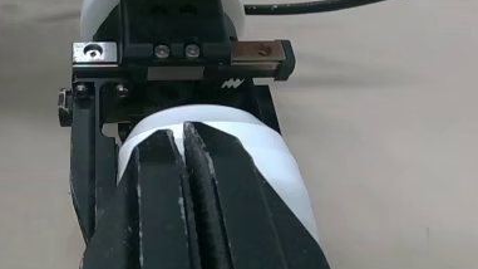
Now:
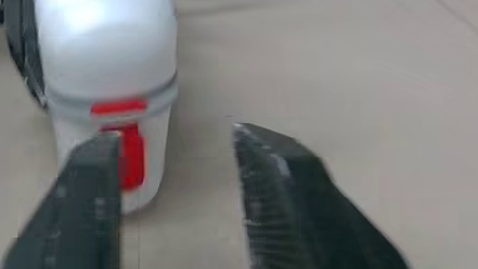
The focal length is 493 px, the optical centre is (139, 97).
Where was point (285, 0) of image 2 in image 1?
[401, 76]
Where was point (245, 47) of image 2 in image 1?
[350, 147]
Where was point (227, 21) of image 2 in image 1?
[330, 102]
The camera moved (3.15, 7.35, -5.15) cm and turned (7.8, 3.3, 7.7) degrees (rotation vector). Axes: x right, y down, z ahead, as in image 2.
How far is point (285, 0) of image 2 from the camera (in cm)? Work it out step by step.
Same point in image 1: (401, 76)
Lens distortion: small
With the camera's turn undone = (401, 76) rotated by (-7.8, -3.3, -7.7) degrees = (365, 111)
Disparity in y = 111 - 0 = 111 px
Pixels from centre = 111 - 97 = 14 px
Depth = (focal length * move down - pixels from centre * move ahead) / disparity = (493 * 7.35 - 14 * (-5.15)) / 111 = (3623.55 - (-72.1)) / 111 = 3695.65 / 111 = 33.3 cm
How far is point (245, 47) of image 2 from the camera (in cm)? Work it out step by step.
Same point in image 1: (350, 147)
Lens distortion: small
With the camera's turn undone = (350, 147) rotated by (-7.8, -3.3, -7.7) degrees = (330, 187)
Disparity in y = 187 - 47 = 140 px
Pixels from centre = 187 - 97 = 90 px
Depth = (focal length * move down - pixels from centre * move ahead) / disparity = (493 * 7.35 - 90 * (-5.15)) / 140 = (3623.55 - (-463.5)) / 140 = 4087.05 / 140 = 29.2 cm
